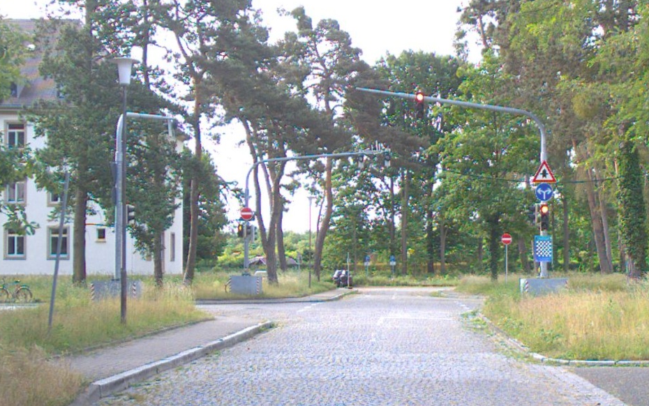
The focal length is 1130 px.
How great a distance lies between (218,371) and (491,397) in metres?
5.40

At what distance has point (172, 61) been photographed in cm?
5572

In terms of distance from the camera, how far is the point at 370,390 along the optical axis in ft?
45.3

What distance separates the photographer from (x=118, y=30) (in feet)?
178

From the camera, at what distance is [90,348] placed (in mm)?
19703

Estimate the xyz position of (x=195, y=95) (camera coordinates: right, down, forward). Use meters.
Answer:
(-6.31, -5.01, 56.62)

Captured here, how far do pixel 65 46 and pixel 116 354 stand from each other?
36277mm

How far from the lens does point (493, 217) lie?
6808 cm

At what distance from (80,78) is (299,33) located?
3020cm

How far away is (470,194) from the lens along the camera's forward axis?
65619 mm

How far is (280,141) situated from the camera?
57.9 m

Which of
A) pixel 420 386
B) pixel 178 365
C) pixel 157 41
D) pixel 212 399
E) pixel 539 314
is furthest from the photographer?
pixel 157 41

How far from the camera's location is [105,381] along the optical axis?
48.4 ft

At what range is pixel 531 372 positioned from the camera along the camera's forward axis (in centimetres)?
1667

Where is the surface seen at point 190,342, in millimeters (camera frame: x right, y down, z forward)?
(-2645, 2637, 22545)

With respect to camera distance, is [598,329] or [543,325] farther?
[543,325]

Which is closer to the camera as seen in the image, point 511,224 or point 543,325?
point 543,325

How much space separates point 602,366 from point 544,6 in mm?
9372

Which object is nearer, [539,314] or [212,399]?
[212,399]

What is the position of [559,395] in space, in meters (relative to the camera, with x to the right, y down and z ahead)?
(2.92, 2.28, 13.77)

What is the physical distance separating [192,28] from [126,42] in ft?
34.7

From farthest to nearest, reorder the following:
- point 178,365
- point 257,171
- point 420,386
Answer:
1. point 257,171
2. point 178,365
3. point 420,386

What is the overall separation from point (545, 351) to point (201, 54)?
125 ft
